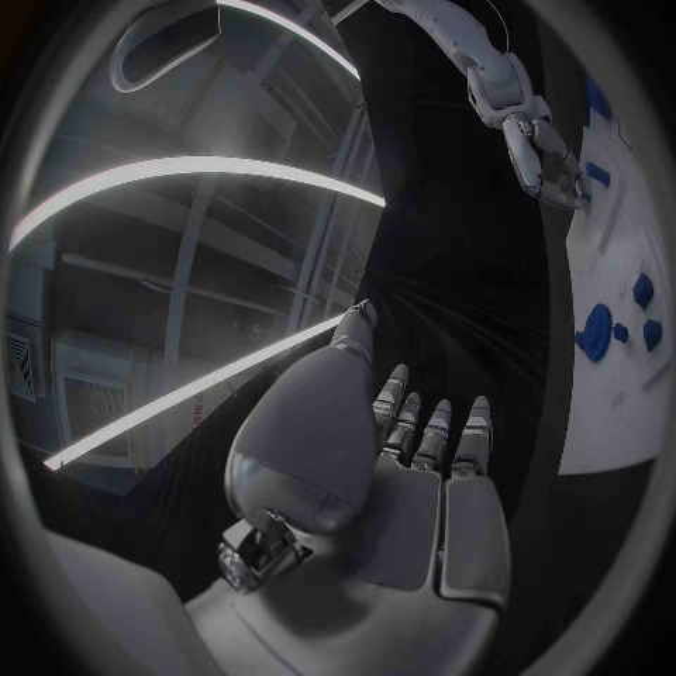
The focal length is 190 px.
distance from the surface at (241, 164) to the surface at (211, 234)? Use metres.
roughly 1.03 m

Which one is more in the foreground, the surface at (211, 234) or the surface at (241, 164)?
That would be the surface at (241, 164).

